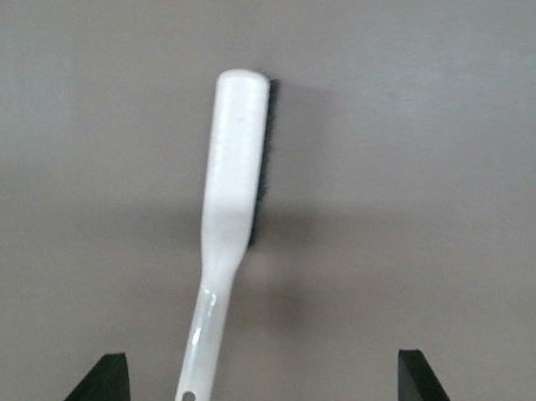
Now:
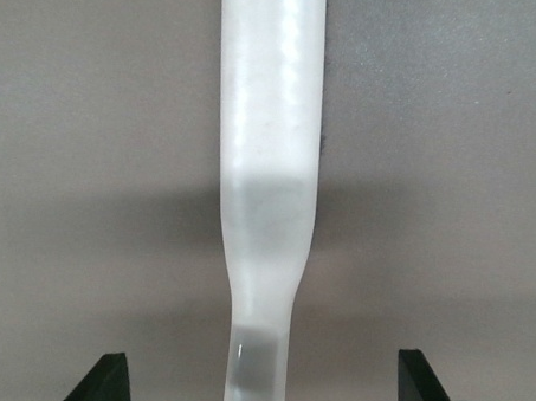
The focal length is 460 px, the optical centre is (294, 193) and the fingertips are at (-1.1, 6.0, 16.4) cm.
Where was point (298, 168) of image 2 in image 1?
[246, 204]
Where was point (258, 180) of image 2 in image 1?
[222, 210]
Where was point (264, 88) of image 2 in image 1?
[230, 165]
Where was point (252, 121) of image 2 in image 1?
[222, 180]
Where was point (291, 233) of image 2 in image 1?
[236, 240]
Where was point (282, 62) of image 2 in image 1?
[240, 154]
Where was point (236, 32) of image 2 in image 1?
[217, 136]
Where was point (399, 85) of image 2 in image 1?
[312, 160]
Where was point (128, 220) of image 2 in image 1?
[147, 223]
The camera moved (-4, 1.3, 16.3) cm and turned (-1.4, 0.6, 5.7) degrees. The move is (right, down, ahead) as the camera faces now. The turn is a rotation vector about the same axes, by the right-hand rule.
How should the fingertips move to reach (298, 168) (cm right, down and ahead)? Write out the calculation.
Same point in image 1: (246, 204)
Lens distortion: small
With the camera's turn undone = (246, 204) rotated by (1.4, -0.6, -5.7) degrees = (242, 198)
Disparity in x = 242 - 298 = -56 px
Pixels from centre = 242 - 294 = -52 px
Depth = (focal length × move right - pixels from centre × move ahead) / disparity = (460 × (-4) - (-52) × 16.3) / (-56) = (-1840 - (-847.6)) / (-56) = -992.4 / (-56) = 17.7 cm
Right of the camera = (x - centre x) × depth / focal length = (298 - 294) × 17.7 / 460 = 0.2 cm
Down from the camera = (y - centre y) × depth / focal length = (168 - 193) × 17.7 / 460 = -1.0 cm
Offset = (right, down, depth) - fingertips = (0.2, -1.0, 17.7) - (-1.1, 6.0, 16.4) = (1.3, -7.0, 1.3) cm
Between the fingers? no
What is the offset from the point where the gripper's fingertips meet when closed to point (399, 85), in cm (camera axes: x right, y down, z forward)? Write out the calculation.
Same point in image 1: (312, 160)
Lens distortion: small
With the camera's turn undone = (312, 160) rotated by (1.4, -0.6, -5.7) degrees = (303, 147)
Disparity in x = 303 - 399 = -96 px
Pixels from centre = 303 - 294 = 9 px
Depth = (focal length × move right - pixels from centre × move ahead) / disparity = (460 × (-4) - 9 × 16.3) / (-96) = (-1840 - 146.7) / (-96) = -1986.7 / (-96) = 20.7 cm
Right of the camera = (x - centre x) × depth / focal length = (399 - 294) × 20.7 / 460 = 4.7 cm
Down from the camera = (y - centre y) × depth / focal length = (85 - 193) × 20.7 / 460 = -4.9 cm
Offset = (right, down, depth) - fingertips = (4.7, -4.9, 20.7) - (-1.1, 6.0, 16.4) = (5.8, -10.9, 4.3) cm
Between the fingers? no
